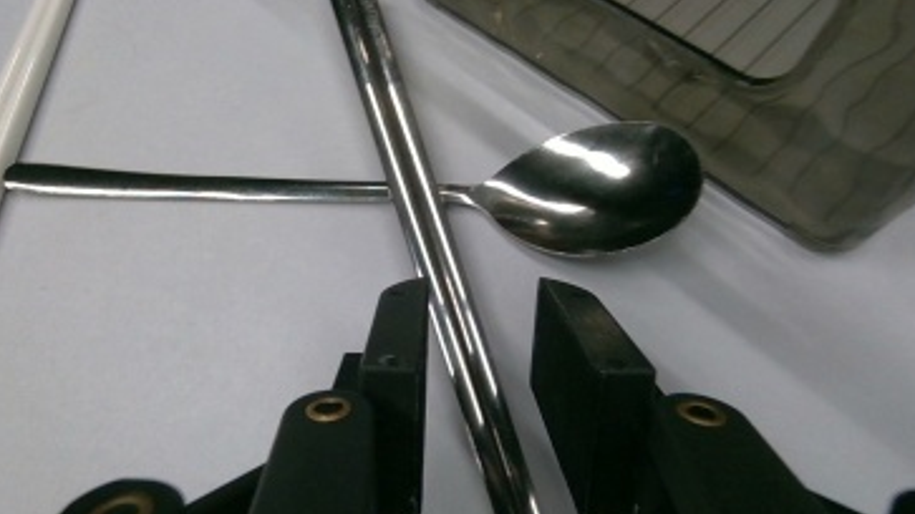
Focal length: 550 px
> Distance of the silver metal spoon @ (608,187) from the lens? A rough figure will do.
13 centimetres
